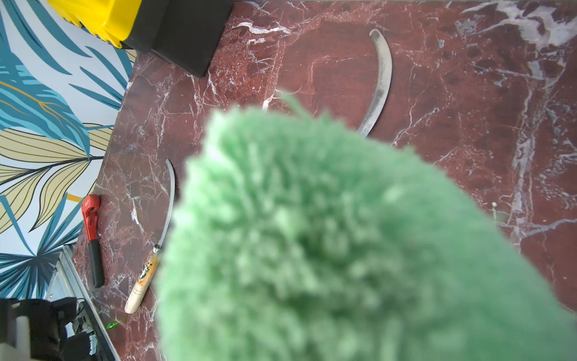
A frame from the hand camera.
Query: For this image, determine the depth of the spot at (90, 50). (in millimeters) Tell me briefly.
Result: Depth: 510 mm.
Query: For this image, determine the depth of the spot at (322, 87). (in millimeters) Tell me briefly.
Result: Depth: 276 mm.
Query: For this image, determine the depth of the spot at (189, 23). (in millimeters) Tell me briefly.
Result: Depth: 328 mm.
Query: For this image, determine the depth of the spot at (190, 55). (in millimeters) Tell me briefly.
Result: Depth: 352 mm.
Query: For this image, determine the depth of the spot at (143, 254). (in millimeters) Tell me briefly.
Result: Depth: 424 mm.
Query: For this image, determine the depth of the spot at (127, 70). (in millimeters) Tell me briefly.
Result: Depth: 585 mm.
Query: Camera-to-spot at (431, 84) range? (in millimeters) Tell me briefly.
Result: The camera is 217 mm from the spot at (431, 84).
